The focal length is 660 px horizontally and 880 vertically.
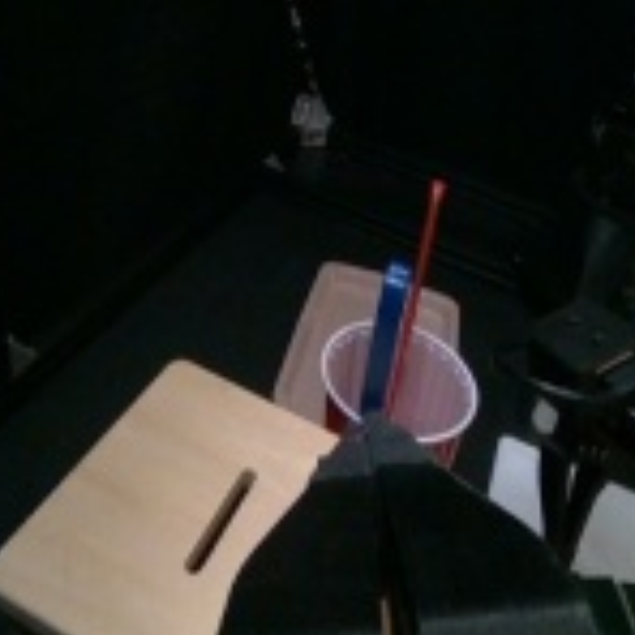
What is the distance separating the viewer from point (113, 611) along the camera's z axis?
0.853 feet

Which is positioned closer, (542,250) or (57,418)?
(57,418)

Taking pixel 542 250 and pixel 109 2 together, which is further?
pixel 542 250

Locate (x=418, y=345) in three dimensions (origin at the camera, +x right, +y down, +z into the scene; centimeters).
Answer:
(6.7, 1.4, 43.3)

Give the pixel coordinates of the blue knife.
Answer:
[392,323]

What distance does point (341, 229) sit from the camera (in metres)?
0.774

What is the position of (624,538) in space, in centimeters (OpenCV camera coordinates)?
(23.0, 12.4, 47.7)

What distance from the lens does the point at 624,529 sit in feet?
1.583

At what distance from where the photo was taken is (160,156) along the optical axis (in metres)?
0.644

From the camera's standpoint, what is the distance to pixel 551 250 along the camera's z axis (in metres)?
0.734

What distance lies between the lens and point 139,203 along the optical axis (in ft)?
2.059

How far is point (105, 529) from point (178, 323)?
324 millimetres

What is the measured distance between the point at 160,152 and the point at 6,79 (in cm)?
19.6

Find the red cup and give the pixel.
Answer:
[405, 388]

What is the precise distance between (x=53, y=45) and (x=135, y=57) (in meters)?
0.097

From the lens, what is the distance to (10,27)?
45.0 cm

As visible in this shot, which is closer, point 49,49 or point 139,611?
point 139,611

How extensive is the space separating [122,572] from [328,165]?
26.50 inches

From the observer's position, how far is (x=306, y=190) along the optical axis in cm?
80.4
